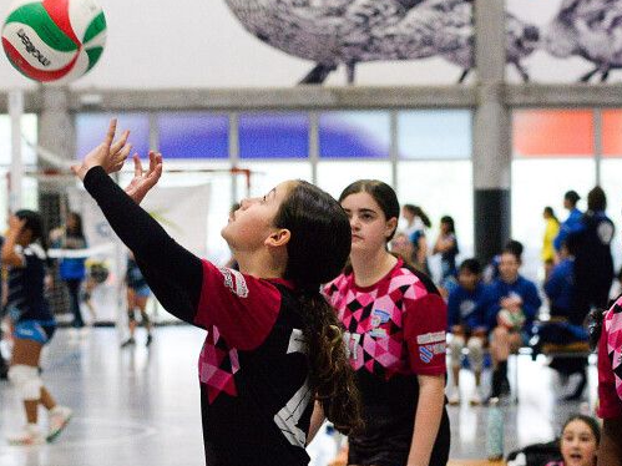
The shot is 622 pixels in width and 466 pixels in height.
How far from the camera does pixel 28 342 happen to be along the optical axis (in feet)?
36.7

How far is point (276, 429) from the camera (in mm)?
3198

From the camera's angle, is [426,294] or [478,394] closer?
[426,294]

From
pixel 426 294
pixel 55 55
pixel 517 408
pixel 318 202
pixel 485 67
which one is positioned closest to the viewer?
pixel 318 202

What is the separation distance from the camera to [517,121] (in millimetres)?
25608

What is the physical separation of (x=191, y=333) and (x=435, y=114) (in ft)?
19.0

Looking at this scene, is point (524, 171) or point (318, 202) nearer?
point (318, 202)

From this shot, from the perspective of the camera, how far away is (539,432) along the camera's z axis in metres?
11.7

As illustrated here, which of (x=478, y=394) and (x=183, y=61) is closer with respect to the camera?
(x=478, y=394)

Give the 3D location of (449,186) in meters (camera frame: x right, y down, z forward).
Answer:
(2.32, -0.78, 25.80)

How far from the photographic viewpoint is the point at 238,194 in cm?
2535

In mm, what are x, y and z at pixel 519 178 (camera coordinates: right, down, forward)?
(3486, -908, 25719)

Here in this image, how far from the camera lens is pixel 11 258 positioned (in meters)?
11.2

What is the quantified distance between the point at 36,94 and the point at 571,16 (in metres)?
8.89

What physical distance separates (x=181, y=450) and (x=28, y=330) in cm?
141

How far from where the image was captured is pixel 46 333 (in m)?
11.6

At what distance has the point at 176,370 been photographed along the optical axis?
17.1 m

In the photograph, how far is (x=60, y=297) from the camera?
67.2 ft

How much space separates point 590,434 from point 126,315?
57.2ft

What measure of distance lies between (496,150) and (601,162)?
1.88 metres

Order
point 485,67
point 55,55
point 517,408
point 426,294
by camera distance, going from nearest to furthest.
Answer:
point 426,294 < point 55,55 < point 517,408 < point 485,67

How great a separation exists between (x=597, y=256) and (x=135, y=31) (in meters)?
13.2

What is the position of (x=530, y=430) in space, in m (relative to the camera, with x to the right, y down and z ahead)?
(1.69, 1.53, 11.87)
